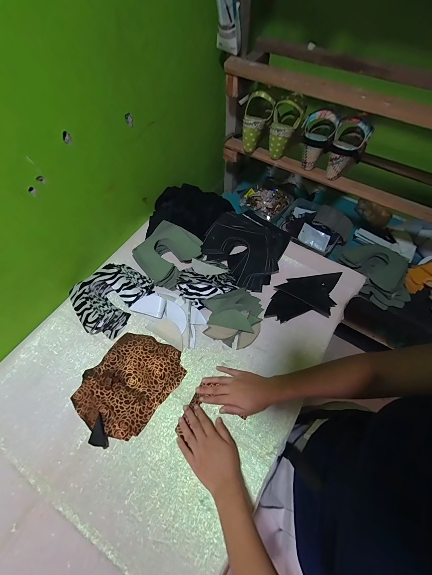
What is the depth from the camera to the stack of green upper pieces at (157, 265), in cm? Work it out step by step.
Edges: (148, 277), (192, 234)
True size parallel to the image plane ~ 16.6 cm
Size in the image = sqrt((192 - 148)**2 + (277 - 234)**2) = 62 px
Focal length ~ 240 px
Distance from the camera = focal length * true size / size in the image = 240 * 16.6 / 62 = 64.3 cm
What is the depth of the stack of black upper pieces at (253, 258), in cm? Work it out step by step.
Edges: (210, 227), (278, 270)
True size parallel to the image plane ~ 22.4 cm
Size in the image = sqrt((278 - 210)**2 + (270 - 227)**2) = 80 px
Distance from the camera = focal length * true size / size in the image = 240 * 22.4 / 80 = 67.2 cm
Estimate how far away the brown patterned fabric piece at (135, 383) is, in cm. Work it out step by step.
Edges: (168, 344), (88, 443)
True size parallel to the image plane ~ 26.9 cm
Size in the image = sqrt((168 - 88)**2 + (443 - 344)**2) = 127 px
Distance from the camera = focal length * true size / size in the image = 240 * 26.9 / 127 = 50.8 cm
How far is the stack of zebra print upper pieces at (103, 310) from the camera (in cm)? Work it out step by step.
Edges: (135, 269), (84, 330)
True size parallel to the image plane ~ 19.4 cm
Size in the image = sqrt((135 - 84)**2 + (330 - 269)**2) = 80 px
Distance from the camera = focal length * true size / size in the image = 240 * 19.4 / 80 = 58.2 cm
